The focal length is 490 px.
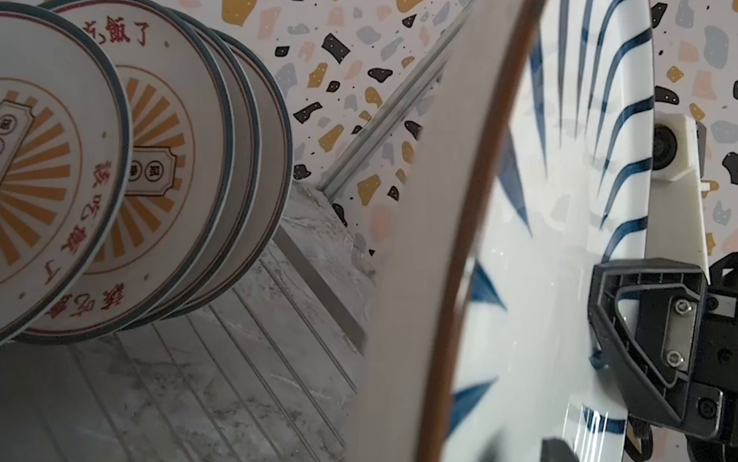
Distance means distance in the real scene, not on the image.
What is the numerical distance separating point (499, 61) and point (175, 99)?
31.6 centimetres

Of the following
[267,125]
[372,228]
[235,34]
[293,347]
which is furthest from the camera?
[372,228]

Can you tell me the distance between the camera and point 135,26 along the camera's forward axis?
1.115 feet

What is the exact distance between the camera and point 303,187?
2.654 feet

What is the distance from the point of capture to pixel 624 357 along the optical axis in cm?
17.6

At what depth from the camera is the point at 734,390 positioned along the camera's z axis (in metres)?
0.190

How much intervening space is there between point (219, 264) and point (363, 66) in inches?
19.41

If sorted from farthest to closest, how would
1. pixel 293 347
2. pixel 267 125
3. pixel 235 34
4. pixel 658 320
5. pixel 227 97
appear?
pixel 235 34 > pixel 293 347 > pixel 267 125 > pixel 227 97 > pixel 658 320

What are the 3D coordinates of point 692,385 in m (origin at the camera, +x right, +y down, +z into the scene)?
(0.139, 0.063, 0.192)

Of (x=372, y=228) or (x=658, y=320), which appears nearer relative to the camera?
(x=658, y=320)

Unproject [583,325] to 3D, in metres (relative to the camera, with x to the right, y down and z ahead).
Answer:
(0.076, 0.031, 0.163)

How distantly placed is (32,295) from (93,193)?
51 mm

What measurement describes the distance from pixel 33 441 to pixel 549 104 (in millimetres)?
347

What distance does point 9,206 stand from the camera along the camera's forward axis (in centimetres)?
29.2

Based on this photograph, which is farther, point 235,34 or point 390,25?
point 390,25

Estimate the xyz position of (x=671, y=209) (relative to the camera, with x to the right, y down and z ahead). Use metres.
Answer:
(0.153, -0.009, 0.222)

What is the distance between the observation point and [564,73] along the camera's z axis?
11.3 centimetres

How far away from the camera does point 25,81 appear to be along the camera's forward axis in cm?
30.2

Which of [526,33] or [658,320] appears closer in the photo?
[526,33]

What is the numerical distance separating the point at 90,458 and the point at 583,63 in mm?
352

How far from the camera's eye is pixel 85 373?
37.9 cm

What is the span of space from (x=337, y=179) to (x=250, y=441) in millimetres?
529

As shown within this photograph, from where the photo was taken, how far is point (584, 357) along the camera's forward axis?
169 mm
